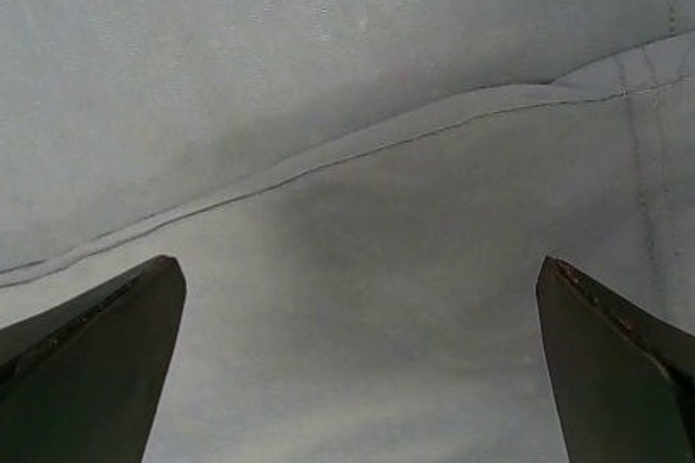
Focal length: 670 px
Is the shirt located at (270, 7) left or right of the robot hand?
left
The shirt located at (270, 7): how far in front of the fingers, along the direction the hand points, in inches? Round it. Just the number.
3
